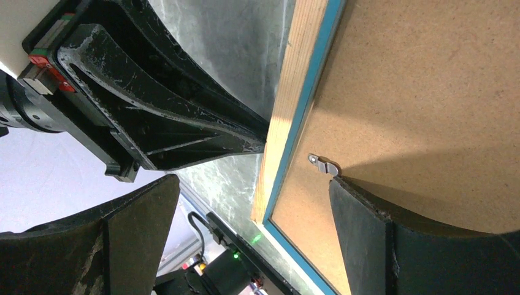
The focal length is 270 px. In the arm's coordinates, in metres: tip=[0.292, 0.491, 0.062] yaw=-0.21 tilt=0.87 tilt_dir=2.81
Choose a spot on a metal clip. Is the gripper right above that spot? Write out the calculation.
Metal clip: at (327, 167)
Going straight down, the gripper lands at: (295, 152)
Error right in the picture: about 0.023 m
Error up in the picture: about 0.003 m
Picture right, in the arm's axes = (cos(yaw), sin(yaw)) = (cos(-0.21), sin(-0.21)) = (0.978, -0.208)
Picture up, in the arm's axes = (-sin(yaw), cos(yaw)) = (0.208, 0.978)
Move = error right * picture right + error up * picture up = 0.023 * (0.978, -0.208) + 0.003 * (0.208, 0.978) = (0.023, -0.002) m
Goal = tip + move = (0.292, 0.491) + (0.023, -0.002) = (0.315, 0.489) m
Length of the move = sqrt(0.023^2 + (-0.002)^2) = 0.023 m
Lined up (within 0.02 m)? 0.023 >= 0.02, so no
